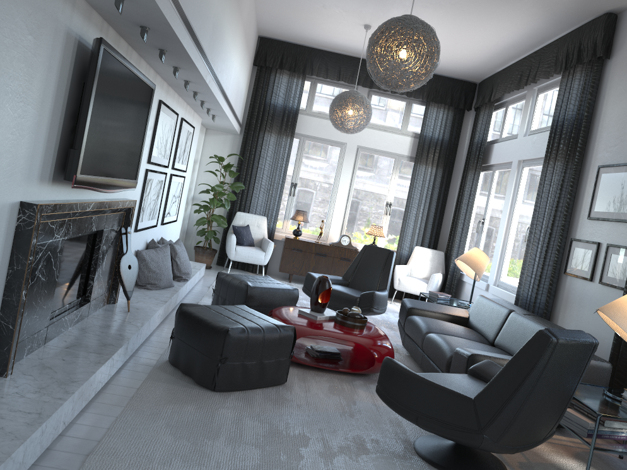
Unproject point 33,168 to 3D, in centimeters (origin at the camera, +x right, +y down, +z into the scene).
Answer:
(-123, -29, 245)

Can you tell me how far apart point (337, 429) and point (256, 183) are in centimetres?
532

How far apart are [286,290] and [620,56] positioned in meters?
3.51

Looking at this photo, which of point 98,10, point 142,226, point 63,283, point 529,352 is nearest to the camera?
point 529,352

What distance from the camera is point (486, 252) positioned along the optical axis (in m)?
7.02

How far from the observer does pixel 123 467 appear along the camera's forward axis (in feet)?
7.22

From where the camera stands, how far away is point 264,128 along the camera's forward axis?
7.85 metres

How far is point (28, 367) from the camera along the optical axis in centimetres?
260

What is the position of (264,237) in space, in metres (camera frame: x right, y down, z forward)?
(-0.68, 0.03, 7.82)

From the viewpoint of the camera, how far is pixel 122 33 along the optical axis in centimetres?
314

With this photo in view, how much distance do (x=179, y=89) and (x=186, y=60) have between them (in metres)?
1.29

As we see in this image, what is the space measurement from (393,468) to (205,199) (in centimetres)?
590

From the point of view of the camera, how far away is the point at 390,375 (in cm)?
284

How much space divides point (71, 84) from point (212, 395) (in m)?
1.78

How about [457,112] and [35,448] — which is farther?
[457,112]

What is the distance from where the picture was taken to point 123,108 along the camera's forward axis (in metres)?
3.18

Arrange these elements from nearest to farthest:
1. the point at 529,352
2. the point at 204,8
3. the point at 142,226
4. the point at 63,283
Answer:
the point at 529,352 → the point at 63,283 → the point at 204,8 → the point at 142,226

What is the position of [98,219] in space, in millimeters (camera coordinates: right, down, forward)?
(-1312, -97, 3402)

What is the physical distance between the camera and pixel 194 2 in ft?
10.5

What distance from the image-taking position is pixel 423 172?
8.07 meters

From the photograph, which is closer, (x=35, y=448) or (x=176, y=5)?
(x=35, y=448)

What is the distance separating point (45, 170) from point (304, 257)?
523cm

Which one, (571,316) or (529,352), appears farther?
(571,316)
